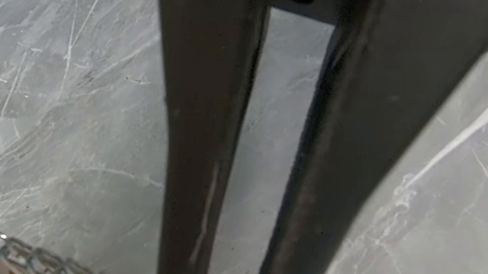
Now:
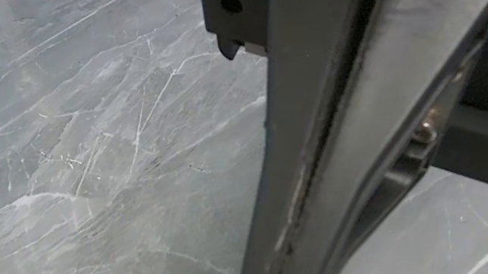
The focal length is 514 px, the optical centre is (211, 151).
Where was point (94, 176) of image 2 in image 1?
[21, 95]
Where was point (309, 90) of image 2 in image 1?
moved
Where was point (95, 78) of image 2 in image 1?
out of view
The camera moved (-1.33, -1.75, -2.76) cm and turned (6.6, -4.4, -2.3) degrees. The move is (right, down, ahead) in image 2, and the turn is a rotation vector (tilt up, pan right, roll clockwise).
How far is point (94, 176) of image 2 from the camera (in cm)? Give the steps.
Same point in image 1: (21, 95)
Lens distortion: small
Corrected for the turn = (21, 95) rotated by (-6.6, 4.4, 2.3) degrees = (67, 149)
Parallax in x = 67 − 94 = -27 px
Pixels from centre = 67 − 211 = -144 px
Depth = (focal length × move right − pixels from centre × move ahead) ÷ parallax = (514 × (-1.33) − (-144) × (-2.76)) ÷ (-27) = (-683.62 − 397.44) ÷ (-27) = -1081.06 ÷ (-27) = 40.0 cm
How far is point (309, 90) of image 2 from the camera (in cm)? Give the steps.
Same point in image 1: it moved, so can't triangulate
Depth ≈ 9.8 cm
